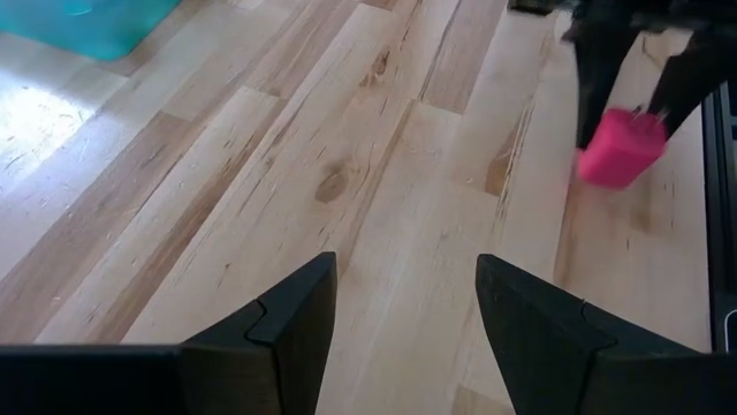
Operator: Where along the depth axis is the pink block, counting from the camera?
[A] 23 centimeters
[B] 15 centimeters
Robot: [A] 23 centimeters
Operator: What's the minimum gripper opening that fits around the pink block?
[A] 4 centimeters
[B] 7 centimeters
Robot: [A] 4 centimeters
